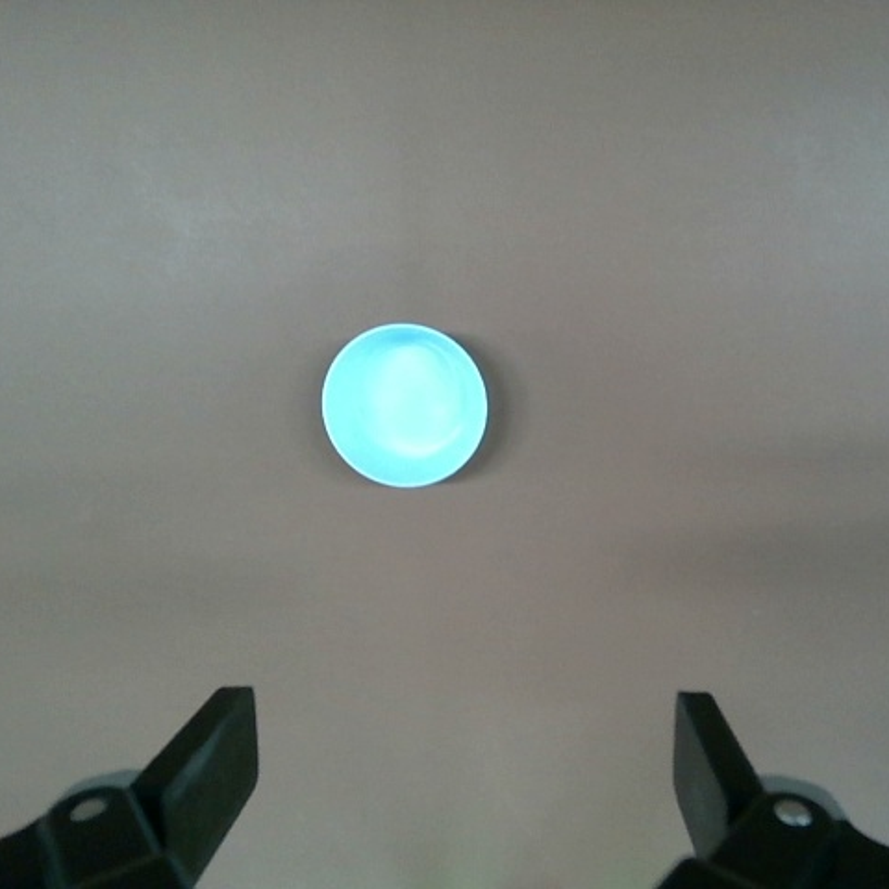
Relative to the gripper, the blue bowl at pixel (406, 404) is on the left.
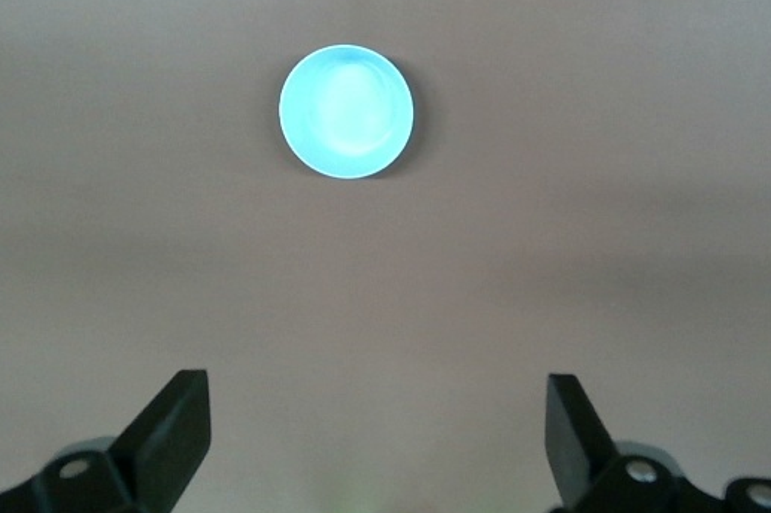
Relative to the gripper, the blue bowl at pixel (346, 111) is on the left.
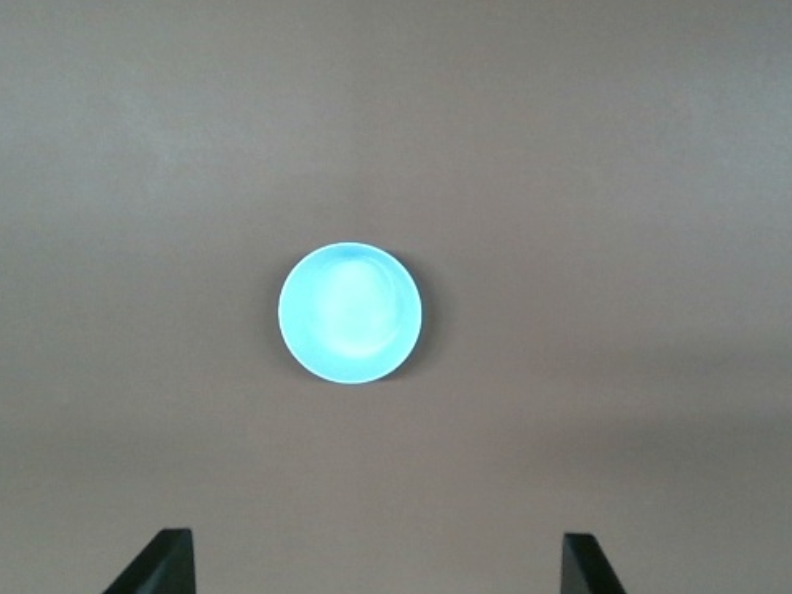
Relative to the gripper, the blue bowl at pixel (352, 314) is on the left.
